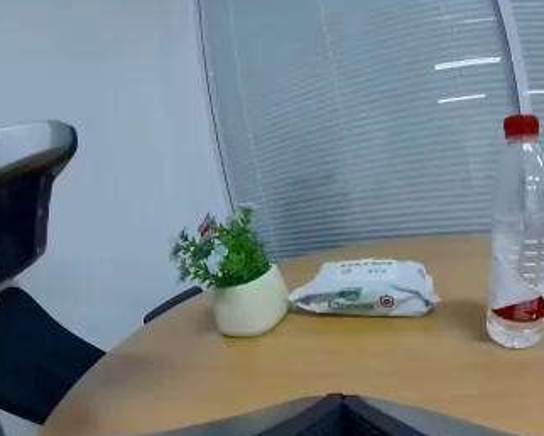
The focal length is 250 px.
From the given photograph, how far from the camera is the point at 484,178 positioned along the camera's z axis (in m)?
0.554

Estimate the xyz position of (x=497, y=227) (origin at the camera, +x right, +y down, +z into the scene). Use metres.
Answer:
(0.198, -0.001, 0.172)

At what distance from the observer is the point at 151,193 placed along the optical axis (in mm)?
1112

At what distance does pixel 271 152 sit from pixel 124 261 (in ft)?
2.276

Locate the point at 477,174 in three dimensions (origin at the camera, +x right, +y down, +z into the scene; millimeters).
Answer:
(546, -148, 564)

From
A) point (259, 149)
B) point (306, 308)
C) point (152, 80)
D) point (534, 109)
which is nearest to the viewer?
point (306, 308)

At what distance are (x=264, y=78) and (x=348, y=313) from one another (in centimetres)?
88.7

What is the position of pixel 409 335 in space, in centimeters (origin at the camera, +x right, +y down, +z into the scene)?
(15.7, 13.4, 24.4)

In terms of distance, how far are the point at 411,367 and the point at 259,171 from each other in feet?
2.959

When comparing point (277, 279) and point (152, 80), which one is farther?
point (152, 80)

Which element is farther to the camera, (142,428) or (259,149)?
(259,149)

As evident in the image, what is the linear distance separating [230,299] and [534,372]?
36.7 centimetres

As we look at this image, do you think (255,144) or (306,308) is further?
(255,144)

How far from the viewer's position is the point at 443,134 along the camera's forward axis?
607 millimetres

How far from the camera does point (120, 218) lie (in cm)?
100.1

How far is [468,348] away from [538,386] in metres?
0.082

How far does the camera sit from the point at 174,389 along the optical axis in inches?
10.41

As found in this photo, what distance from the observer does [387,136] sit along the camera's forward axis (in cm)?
70.5

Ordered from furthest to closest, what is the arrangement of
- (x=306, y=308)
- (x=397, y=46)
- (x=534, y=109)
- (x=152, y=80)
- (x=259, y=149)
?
(x=152, y=80), (x=259, y=149), (x=397, y=46), (x=534, y=109), (x=306, y=308)

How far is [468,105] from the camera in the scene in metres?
0.551

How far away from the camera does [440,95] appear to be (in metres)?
0.594

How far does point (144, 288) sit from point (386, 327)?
3.322ft

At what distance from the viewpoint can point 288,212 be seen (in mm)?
970
